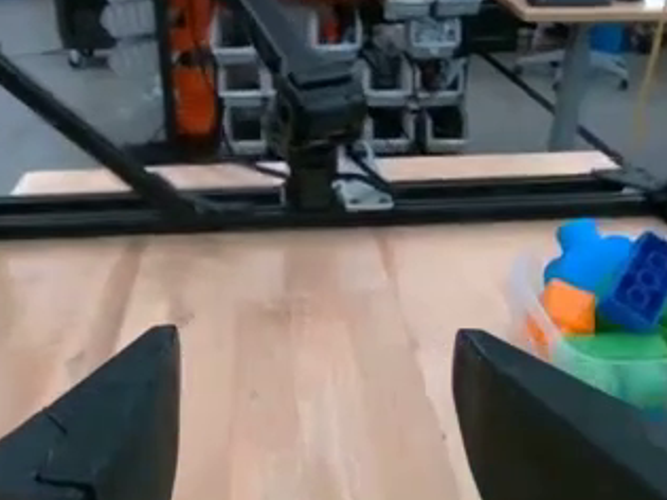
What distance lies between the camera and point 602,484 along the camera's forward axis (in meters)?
0.071

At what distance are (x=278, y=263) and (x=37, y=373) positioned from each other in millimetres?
242

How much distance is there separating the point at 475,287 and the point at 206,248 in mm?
258

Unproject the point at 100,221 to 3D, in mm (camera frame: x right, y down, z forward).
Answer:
(-243, -30, 691)

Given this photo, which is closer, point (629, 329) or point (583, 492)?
point (583, 492)

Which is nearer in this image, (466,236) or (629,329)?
(629,329)

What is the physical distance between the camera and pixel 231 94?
7.685 ft

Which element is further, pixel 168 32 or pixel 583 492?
pixel 168 32

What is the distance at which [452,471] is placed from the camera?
0.436m

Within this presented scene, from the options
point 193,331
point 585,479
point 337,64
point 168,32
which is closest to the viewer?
point 585,479

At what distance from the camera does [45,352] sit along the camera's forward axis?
0.524 metres

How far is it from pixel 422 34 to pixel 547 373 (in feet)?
7.333

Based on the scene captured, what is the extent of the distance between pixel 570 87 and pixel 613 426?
2.757 m

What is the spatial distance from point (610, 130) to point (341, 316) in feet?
10.031

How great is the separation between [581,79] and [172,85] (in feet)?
5.010

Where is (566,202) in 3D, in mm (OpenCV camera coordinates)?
(239, -50, 738)

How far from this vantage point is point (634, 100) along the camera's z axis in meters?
3.672

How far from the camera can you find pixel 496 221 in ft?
2.408

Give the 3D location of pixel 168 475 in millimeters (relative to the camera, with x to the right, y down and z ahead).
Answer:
(-23, 31, 92)

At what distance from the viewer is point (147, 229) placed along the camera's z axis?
69.5 centimetres

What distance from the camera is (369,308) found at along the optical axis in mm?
590

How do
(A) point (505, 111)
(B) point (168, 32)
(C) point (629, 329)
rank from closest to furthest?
1. (C) point (629, 329)
2. (B) point (168, 32)
3. (A) point (505, 111)

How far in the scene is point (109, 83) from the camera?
11.348 ft
